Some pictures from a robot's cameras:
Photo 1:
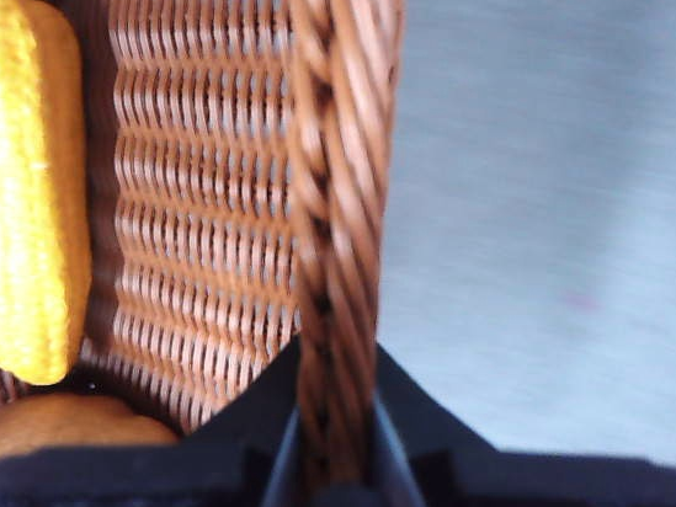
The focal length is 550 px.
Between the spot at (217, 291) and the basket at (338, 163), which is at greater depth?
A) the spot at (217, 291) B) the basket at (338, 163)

A)

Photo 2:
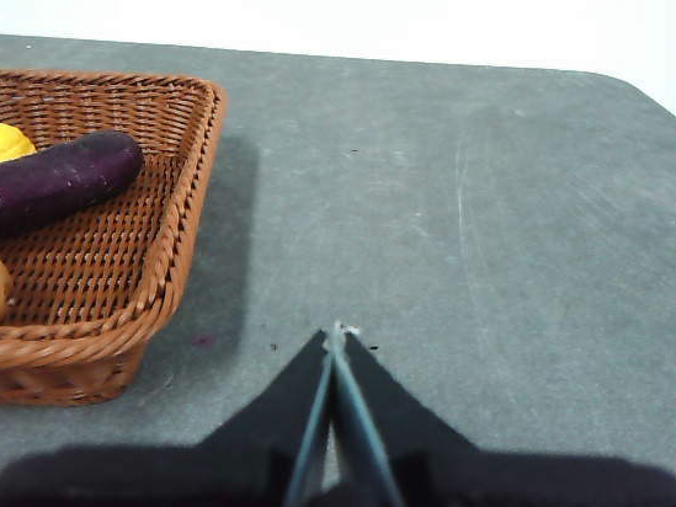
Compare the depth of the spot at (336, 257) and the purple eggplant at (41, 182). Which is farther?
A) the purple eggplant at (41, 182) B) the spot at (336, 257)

B)

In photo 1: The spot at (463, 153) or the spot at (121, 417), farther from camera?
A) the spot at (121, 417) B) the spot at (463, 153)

B)

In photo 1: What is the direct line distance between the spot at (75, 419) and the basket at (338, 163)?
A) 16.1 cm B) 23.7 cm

A)

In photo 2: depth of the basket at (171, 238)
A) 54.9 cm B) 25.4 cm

B)

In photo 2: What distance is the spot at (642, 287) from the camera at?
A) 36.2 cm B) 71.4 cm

A)

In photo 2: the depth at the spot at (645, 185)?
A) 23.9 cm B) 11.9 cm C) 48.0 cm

C)

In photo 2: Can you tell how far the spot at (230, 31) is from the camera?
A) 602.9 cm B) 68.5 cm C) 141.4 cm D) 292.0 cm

B)

